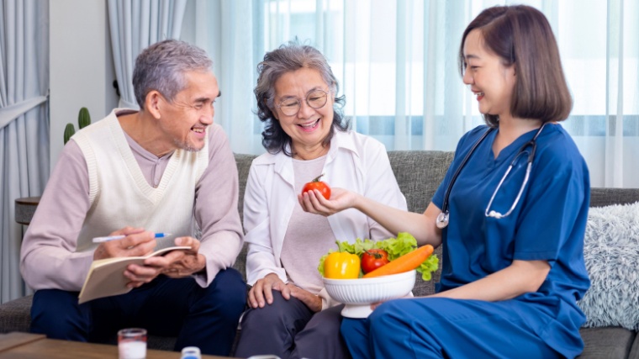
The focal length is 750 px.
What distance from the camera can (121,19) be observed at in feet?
13.0

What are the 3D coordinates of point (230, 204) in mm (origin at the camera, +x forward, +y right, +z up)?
(2453, -289, -82)

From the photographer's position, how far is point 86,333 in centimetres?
213

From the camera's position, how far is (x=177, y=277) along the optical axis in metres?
2.32

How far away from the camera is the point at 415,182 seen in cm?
275

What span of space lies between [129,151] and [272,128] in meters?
0.54

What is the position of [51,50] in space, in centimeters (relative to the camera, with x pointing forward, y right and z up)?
(406, -145, 70)

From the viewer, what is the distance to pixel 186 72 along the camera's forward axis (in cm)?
228

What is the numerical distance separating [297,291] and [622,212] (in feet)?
3.52

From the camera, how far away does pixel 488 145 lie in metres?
2.10

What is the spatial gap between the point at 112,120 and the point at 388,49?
156 cm

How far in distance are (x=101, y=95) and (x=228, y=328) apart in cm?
227

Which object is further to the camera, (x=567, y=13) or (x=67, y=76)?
(x=67, y=76)

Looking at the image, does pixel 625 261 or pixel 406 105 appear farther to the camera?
pixel 406 105

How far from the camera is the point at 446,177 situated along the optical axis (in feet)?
7.33

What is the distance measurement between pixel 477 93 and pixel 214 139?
91 centimetres

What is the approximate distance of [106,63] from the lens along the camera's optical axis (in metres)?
4.09

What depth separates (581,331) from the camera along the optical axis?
2.31 meters

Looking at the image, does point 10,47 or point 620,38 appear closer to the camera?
point 620,38

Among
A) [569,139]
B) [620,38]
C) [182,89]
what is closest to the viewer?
[569,139]

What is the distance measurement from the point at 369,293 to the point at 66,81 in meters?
2.74

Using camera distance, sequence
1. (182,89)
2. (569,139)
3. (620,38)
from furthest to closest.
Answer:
1. (620,38)
2. (182,89)
3. (569,139)

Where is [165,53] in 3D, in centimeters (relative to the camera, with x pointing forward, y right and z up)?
(226, -46, 38)
